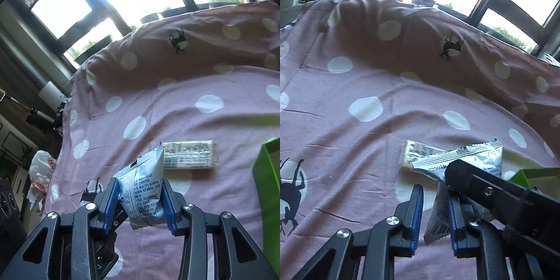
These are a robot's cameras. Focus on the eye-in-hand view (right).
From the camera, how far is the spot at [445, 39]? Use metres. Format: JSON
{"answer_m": 0.432}
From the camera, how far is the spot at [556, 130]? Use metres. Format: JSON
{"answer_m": 0.517}
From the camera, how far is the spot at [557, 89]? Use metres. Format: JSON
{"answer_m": 0.480}
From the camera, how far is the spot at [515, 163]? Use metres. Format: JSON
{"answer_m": 0.331}
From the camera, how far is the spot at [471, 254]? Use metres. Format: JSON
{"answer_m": 0.061}
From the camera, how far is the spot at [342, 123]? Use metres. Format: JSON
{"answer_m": 0.249}
